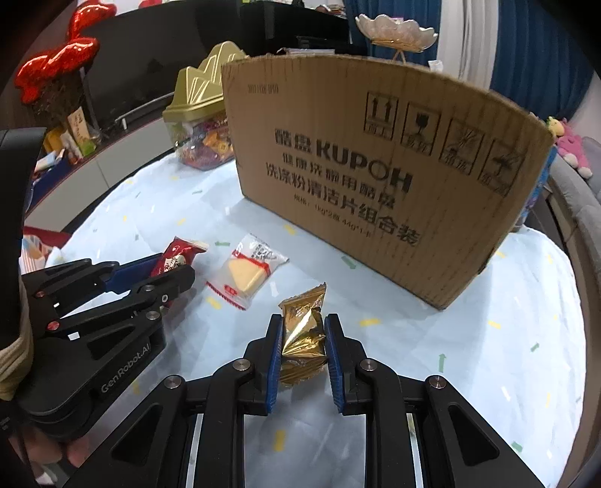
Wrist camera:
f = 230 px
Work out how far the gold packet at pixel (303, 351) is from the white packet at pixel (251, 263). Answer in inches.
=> 3.9 in
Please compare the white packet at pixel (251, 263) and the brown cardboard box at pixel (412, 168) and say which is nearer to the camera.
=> the brown cardboard box
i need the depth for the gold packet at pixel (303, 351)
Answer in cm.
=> 10.1 cm
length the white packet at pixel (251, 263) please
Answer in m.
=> 0.057 m
